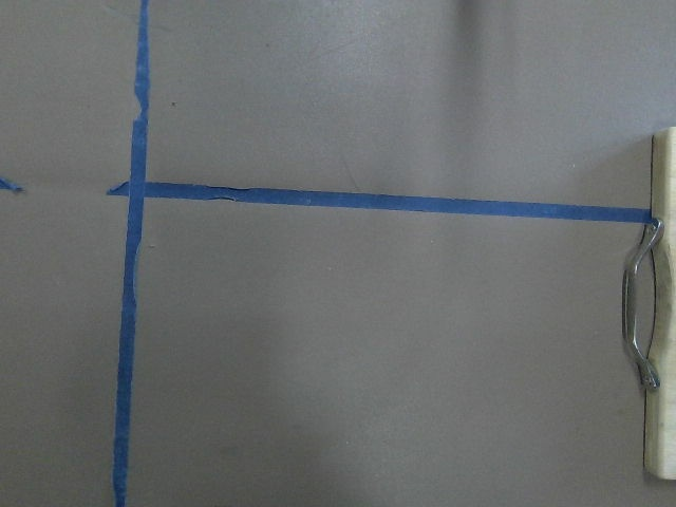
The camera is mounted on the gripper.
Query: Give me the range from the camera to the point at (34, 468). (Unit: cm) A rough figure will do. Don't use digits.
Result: thirty-two centimetres
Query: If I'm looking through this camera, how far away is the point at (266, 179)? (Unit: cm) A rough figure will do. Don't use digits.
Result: thirty-three centimetres
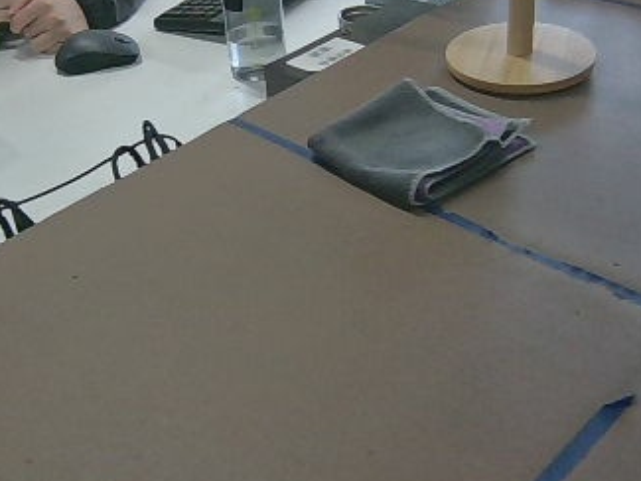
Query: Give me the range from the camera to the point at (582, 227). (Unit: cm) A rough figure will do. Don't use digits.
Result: sixty centimetres
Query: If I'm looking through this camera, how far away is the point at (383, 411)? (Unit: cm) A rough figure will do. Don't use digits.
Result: fifty centimetres
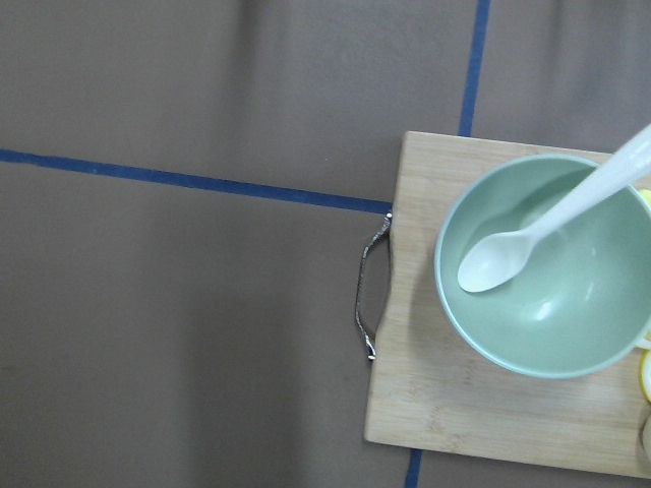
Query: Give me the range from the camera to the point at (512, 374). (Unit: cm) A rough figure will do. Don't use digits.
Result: thirty-five centimetres
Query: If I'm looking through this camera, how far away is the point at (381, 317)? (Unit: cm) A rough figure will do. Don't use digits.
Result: thirty-six centimetres
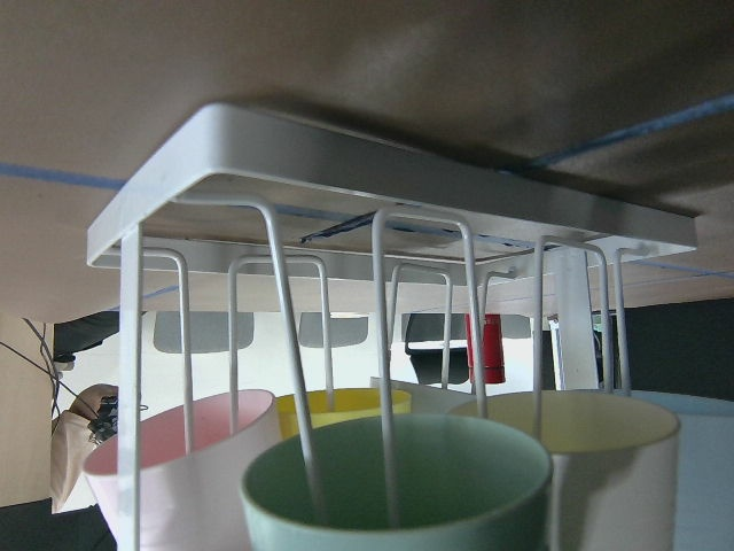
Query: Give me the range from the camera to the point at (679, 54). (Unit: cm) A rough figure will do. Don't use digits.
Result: ten centimetres
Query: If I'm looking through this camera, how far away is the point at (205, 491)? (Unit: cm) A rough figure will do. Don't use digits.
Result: nineteen centimetres
